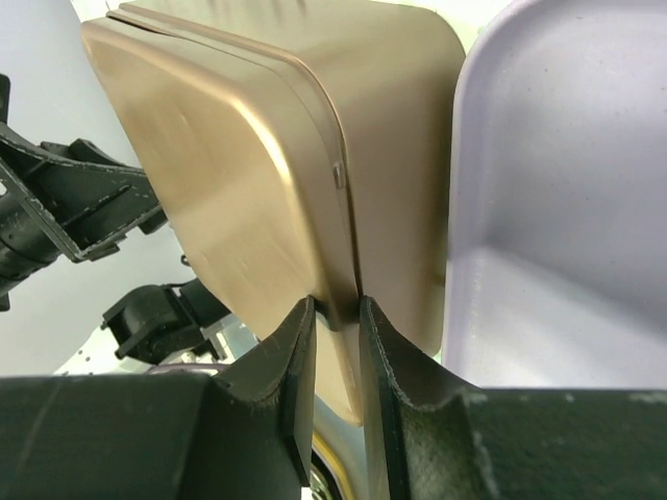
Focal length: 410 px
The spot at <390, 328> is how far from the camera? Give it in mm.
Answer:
109
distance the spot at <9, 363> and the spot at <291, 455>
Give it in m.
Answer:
0.829
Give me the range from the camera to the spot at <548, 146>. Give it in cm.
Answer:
11.6
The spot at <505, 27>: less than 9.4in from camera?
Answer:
yes
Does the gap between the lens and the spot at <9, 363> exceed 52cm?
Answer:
yes
